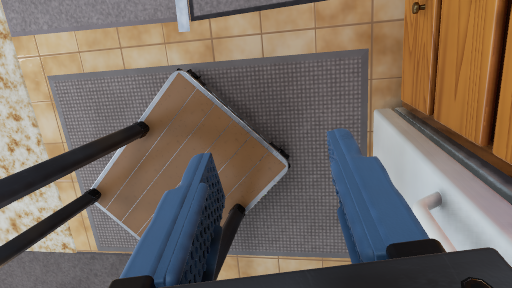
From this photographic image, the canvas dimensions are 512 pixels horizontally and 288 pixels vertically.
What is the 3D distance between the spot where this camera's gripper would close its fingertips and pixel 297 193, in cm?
124.7

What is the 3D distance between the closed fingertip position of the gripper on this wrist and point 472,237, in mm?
424

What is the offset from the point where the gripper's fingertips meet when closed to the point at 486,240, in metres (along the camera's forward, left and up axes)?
(0.246, -0.286, -0.112)

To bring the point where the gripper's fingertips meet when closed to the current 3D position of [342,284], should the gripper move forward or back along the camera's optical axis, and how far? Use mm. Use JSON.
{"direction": "back", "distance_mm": 94}

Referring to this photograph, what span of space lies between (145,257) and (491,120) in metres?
0.618

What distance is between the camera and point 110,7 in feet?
4.202

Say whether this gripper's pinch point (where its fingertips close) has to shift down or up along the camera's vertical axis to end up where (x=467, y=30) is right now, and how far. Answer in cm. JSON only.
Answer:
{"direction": "up", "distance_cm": 21.9}

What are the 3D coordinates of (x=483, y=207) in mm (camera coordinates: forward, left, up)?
(435, -317, -88)

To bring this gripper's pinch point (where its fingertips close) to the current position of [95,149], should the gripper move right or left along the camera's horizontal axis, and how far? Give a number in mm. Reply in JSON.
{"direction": "left", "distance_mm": 495}

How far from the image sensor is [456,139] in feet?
2.224

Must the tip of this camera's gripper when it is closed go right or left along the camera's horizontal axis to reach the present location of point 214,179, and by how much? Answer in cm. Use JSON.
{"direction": "left", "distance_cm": 2.8}

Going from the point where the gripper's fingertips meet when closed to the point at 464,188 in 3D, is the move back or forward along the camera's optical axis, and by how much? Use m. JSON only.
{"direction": "forward", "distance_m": 0.341}

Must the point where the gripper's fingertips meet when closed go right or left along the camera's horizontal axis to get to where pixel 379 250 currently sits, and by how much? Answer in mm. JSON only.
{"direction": "right", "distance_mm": 22}

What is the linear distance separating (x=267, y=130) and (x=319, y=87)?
0.274 meters

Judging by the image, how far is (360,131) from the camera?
4.085 feet

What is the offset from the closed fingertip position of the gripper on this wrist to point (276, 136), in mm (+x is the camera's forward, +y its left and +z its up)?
(1160, -78, 43)

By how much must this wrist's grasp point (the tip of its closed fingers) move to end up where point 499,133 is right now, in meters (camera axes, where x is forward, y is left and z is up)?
(0.329, -0.367, 0.027)

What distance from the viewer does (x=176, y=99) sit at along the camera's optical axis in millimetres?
1195

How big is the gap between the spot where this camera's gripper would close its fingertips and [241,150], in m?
1.057

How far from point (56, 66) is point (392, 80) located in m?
1.434
